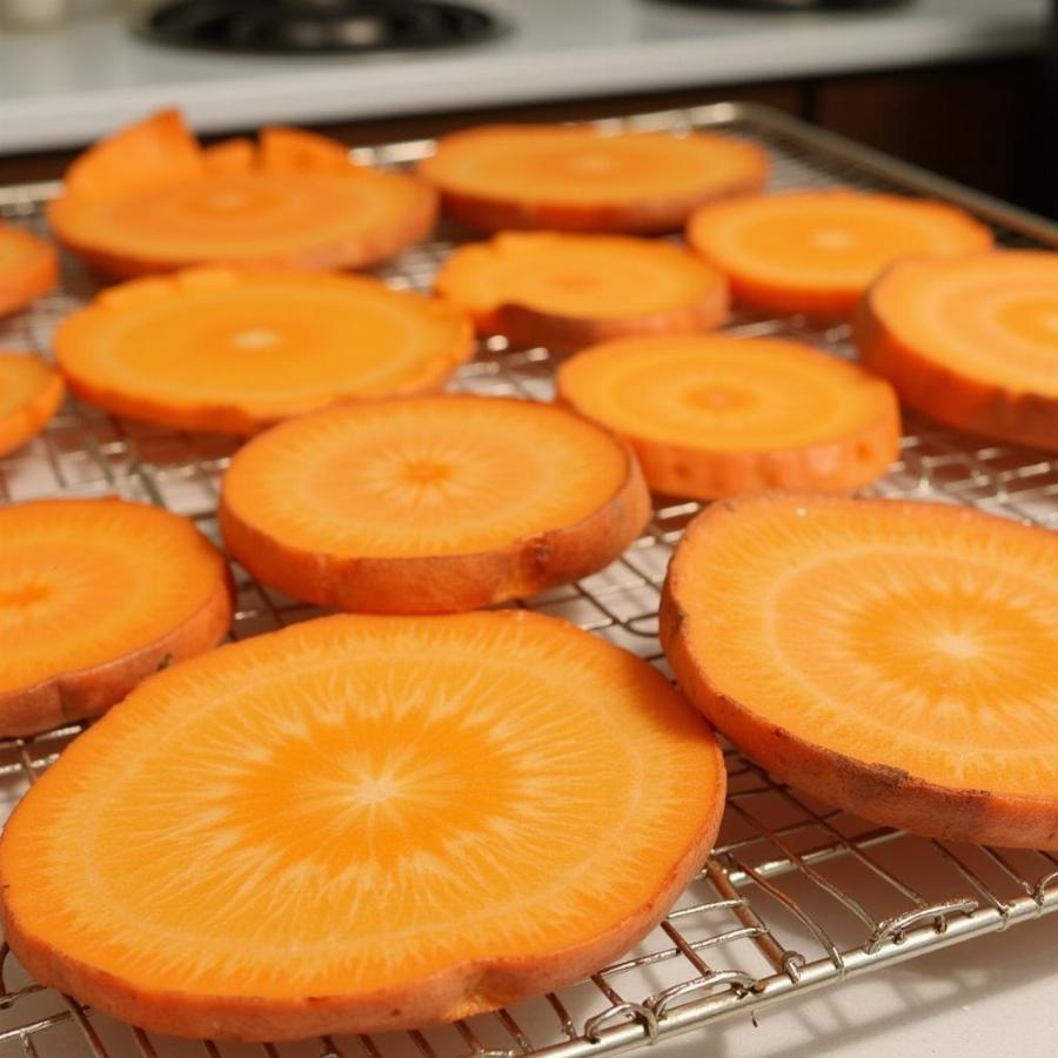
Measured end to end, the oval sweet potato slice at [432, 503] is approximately six centimetres.
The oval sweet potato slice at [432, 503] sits thirty-one centimetres from the camera.
